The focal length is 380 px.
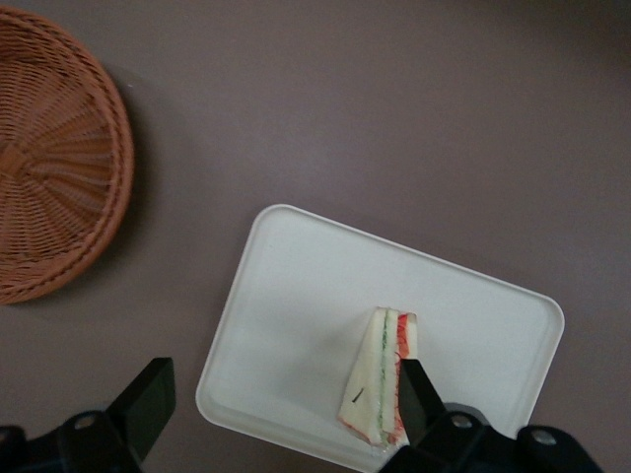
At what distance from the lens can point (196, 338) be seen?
1.448 ft

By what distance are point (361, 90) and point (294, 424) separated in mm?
394

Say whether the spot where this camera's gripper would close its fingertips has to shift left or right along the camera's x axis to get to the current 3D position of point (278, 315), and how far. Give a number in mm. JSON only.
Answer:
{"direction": "left", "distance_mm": 33}

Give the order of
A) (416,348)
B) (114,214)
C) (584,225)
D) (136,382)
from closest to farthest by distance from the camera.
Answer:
(136,382), (114,214), (416,348), (584,225)

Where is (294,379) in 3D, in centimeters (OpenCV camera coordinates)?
(-2.8, 16.1, 44.4)

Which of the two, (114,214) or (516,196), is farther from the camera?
(516,196)

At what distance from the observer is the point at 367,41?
1.412 ft

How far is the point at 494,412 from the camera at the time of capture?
448mm

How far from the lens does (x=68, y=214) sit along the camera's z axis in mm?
415

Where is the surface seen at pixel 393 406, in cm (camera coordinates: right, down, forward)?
(7.3, 15.8, 36.5)

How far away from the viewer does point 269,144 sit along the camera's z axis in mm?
433

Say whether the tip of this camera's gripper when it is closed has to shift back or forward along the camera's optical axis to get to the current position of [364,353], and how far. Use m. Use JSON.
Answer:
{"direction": "forward", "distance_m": 0.261}

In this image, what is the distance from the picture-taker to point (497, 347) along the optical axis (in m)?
0.445

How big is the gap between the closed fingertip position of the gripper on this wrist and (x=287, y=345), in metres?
0.288

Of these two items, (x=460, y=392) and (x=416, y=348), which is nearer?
(x=416, y=348)

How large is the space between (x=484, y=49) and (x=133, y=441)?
1.605 ft

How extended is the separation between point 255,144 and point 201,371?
10.63 inches

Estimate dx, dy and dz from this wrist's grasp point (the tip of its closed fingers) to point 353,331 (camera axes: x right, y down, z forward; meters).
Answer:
(0.053, 0.052, 0.279)

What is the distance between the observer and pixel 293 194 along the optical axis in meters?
0.436

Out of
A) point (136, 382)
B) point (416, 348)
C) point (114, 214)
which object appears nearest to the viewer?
point (136, 382)

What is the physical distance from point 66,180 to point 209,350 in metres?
0.244

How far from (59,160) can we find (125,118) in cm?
10.4

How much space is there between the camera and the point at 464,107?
43.5 cm

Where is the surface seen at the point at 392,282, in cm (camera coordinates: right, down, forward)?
(8.6, 4.7, 44.1)

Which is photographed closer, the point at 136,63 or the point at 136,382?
the point at 136,382

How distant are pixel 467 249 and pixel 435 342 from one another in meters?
0.114

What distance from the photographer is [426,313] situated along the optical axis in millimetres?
443
